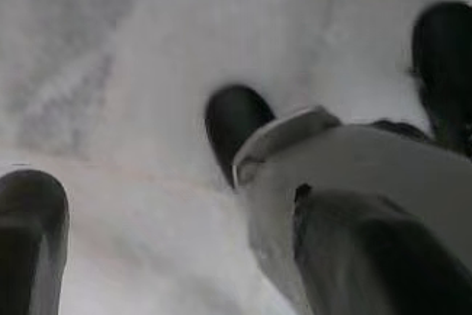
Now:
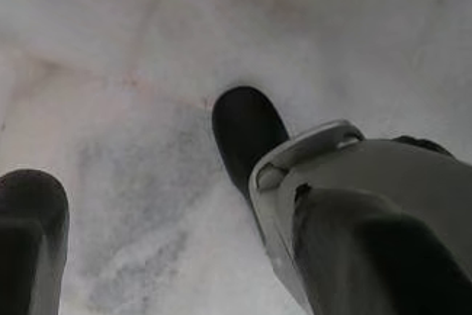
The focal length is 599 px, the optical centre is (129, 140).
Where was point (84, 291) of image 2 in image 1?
[12, 129]
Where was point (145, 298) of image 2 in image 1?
[75, 131]
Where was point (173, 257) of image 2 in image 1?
[100, 84]
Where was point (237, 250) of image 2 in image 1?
[165, 70]
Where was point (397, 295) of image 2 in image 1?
on the gripper
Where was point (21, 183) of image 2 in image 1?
on the gripper
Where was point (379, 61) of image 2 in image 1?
out of view
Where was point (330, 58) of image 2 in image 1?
out of view
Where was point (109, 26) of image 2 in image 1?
out of view
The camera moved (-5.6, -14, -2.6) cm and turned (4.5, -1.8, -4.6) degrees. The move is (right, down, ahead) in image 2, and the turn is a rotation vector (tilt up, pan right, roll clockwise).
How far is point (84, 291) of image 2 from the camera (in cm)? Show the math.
Match in image 1: (12, 129)
Lens distortion: small
Corrected for the turn = (12, 129) rotated by (-4.5, 1.8, 4.6) degrees = (31, 167)
Shift in y = 167 − 291 = -124 px
Pixels from centre = 167 − 140 = 27 px
Depth = (focal length × move down − pixels from centre × move ahead) / shift = (599 × (-14) − 27 × (-2.6)) / (-124) = (-8386 − (-70.2)) / (-124) = -8315.8 / (-124) = 67.1 cm
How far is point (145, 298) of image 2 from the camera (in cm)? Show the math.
Match in image 1: (75, 131)
Lens distortion: small
Corrected for the turn = (75, 131) rotated by (-4.5, 1.8, 4.6) degrees = (93, 174)
Shift in y = 174 − 298 = -124 px
Pixels from centre = 174 − 140 = 34 px
Depth = (focal length × move down − pixels from centre × move ahead) / shift = (599 × (-14) − 34 × (-2.6)) / (-124) = (-8386 − (-88.4)) / (-124) = -8297.6 / (-124) = 66.9 cm
